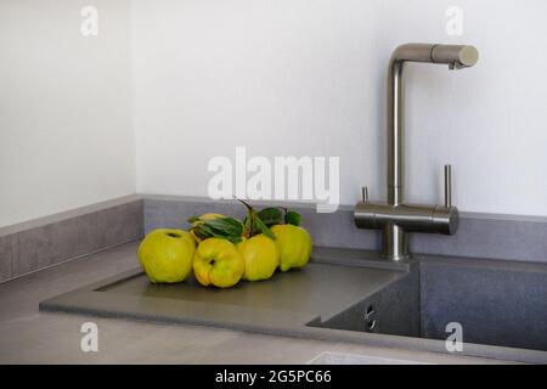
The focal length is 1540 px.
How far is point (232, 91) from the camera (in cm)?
263.5
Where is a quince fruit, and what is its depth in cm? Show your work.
Location: (167, 255)
Edge pixels: (146, 274), (190, 234)
Size in the image = sqrt((190 - 146)^2 + (274 - 234)^2) = 59 px
Real size: about 8.9 cm
Distance = focal length * real size / size in the image = 1540 * 8.9 / 59 = 232.3 cm
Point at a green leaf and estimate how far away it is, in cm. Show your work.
Location: (225, 226)
Edge pixels: (203, 223), (242, 229)
Size in the image = sqrt((242 - 203)^2 + (229 - 223)^2) = 39 px
Real size: about 5.9 cm
Distance = focal length * real size / size in the image = 1540 * 5.9 / 39 = 233.0 cm
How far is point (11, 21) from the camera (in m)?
2.386
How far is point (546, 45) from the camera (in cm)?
238.3
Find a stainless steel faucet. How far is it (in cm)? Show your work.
Location: (395, 204)
Edge pixels: (395, 258), (427, 44)
Size in the image = sqrt((427 - 395)^2 + (258 - 44)^2) = 216 px
Real size: about 34.0 cm
Distance = focal length * real size / size in the image = 1540 * 34.0 / 216 = 242.4 cm
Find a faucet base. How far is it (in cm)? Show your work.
Location: (394, 242)
Edge pixels: (390, 223), (398, 259)
Size in the image = sqrt((398 - 390)^2 + (259 - 223)^2) = 37 px
Real size: about 5.9 cm
Distance = focal length * real size / size in the image = 1540 * 5.9 / 37 = 245.6 cm
